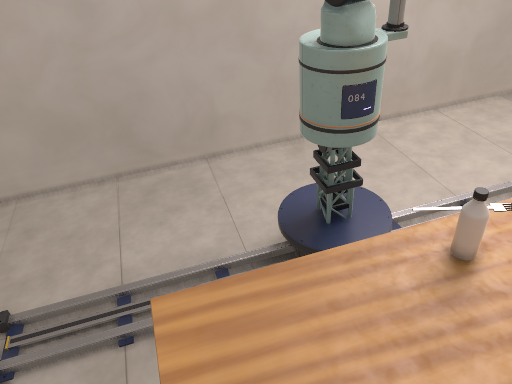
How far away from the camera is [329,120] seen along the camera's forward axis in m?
1.379

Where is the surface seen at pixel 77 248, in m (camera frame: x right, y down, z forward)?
(-0.924, 0.292, 2.102)

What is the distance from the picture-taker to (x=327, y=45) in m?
1.281

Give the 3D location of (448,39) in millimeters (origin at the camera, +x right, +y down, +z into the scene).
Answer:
(1340, -1061, 2827)

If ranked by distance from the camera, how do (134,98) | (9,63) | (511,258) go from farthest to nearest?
(134,98), (9,63), (511,258)

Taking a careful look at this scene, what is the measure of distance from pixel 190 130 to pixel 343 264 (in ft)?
6.254

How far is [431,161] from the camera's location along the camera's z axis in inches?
99.73

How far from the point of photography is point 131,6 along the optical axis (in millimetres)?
2138

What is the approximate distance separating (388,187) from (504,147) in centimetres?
90.9

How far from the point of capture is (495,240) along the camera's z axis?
3.054 feet

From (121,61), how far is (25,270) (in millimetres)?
1210

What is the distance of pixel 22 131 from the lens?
7.594ft

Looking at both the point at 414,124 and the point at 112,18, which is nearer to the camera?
the point at 112,18

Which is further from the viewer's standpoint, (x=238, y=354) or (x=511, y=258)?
(x=511, y=258)

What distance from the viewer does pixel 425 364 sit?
0.701 metres

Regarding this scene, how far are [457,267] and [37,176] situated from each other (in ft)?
7.890

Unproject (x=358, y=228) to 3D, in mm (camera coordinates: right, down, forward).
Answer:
(425, 151, 1685)

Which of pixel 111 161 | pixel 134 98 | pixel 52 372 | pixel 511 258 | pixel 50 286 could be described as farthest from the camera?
pixel 111 161

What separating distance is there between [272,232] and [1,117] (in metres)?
1.620

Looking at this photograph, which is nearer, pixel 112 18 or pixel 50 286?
pixel 50 286

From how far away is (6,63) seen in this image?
2109 mm

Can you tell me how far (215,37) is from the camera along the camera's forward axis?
2351 millimetres

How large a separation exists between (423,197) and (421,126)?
2.880ft
